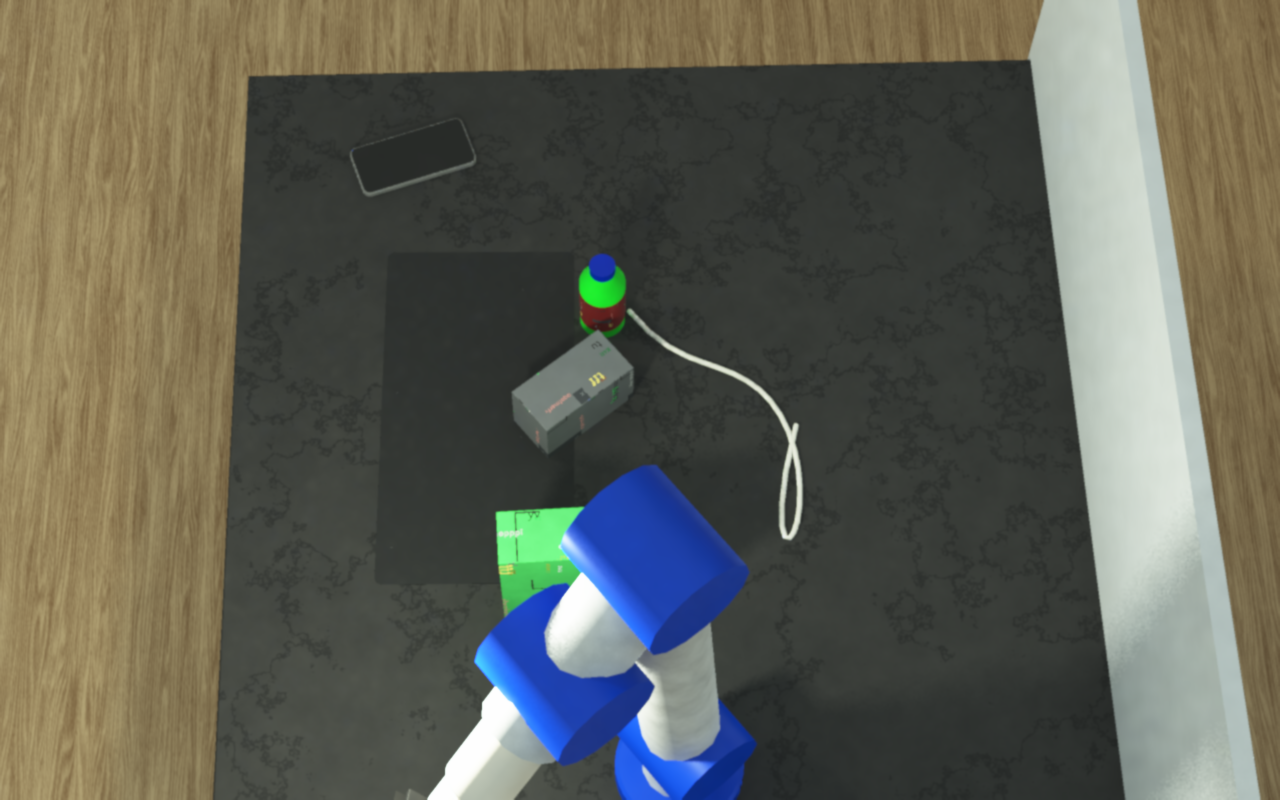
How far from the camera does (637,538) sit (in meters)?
1.858

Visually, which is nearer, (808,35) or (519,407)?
(519,407)

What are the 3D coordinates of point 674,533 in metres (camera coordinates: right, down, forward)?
(0.028, 0.106, 1.860)

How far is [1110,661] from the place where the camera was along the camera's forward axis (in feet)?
8.466

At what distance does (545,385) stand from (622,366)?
9.1 cm

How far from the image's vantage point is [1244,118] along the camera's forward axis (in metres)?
3.718

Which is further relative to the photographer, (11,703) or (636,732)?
(11,703)

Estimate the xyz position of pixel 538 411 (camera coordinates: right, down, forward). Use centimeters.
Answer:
(-11.5, 1.3, 263.7)

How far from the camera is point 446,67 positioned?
147.40 inches

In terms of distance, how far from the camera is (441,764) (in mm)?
2533

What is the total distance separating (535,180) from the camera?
286.1cm

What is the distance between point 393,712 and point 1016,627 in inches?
27.54

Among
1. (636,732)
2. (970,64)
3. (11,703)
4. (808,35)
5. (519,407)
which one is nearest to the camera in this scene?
(636,732)

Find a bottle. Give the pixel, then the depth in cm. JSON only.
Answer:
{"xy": [602, 296], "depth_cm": 268.2}

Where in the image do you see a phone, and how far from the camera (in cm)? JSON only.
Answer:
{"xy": [413, 157], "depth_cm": 286.4}

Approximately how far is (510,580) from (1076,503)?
678 mm

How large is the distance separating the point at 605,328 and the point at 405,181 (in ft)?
1.062

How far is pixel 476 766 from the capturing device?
2013 millimetres

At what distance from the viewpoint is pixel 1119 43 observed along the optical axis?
246.6 centimetres
